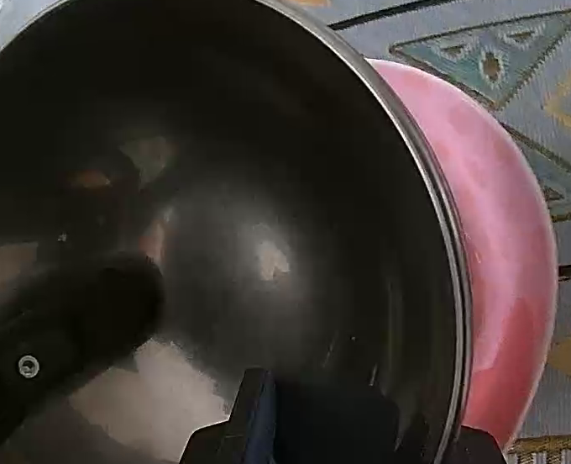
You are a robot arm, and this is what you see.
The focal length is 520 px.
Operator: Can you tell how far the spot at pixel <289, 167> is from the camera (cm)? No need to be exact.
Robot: The camera is separated from the spot at pixel <289, 167> by 12 cm.
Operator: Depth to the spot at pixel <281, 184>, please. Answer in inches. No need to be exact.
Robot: The spot at pixel <281, 184> lies at roughly 5 in from the camera.
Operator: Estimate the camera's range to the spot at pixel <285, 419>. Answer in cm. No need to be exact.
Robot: From where the picture was taken, the spot at pixel <285, 419> is about 11 cm away.
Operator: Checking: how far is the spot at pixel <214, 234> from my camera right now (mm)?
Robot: From the viewpoint of this photo, the spot at pixel <214, 234> is 132 mm away.
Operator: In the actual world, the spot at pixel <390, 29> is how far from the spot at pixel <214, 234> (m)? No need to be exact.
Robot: As the crow flies, the spot at pixel <390, 29> to the spot at pixel <214, 234> is 0.14 m.
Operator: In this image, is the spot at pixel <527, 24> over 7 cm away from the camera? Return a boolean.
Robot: true
